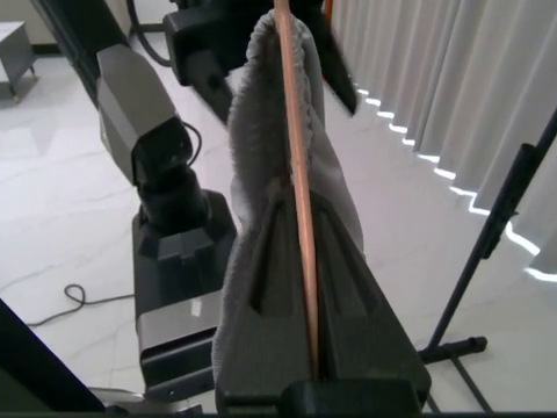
The actual distance between the surface at column 53, row 83 and the surface at column 533, row 100 is close to 3.1 m.
The actual distance between the surface at column 548, row 23 and the surface at column 94, row 21 is close to 1.5 m.
The actual distance between the surface at column 58, row 109 and the surface at column 103, row 352 is close to 2.0 m.
Measured from the camera, the surface at column 103, row 352 is 1.1 m away.
By my estimate, the surface at column 533, row 100 is 1.4 m from the camera.
The camera depth at the surface at column 53, row 83 is 2.8 m.
